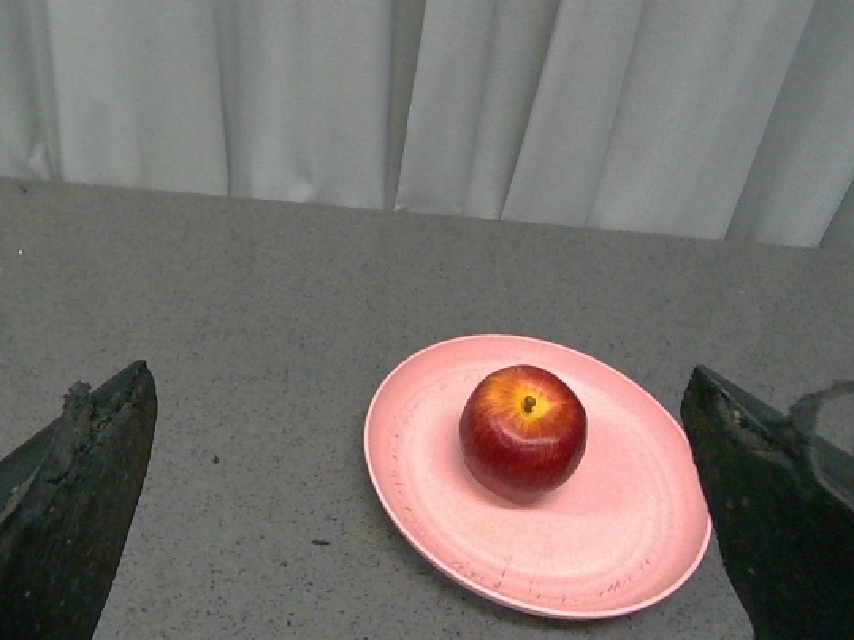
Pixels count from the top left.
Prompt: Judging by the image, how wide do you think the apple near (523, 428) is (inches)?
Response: 3.0 inches.

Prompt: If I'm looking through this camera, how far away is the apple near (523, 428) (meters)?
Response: 0.378 meters.

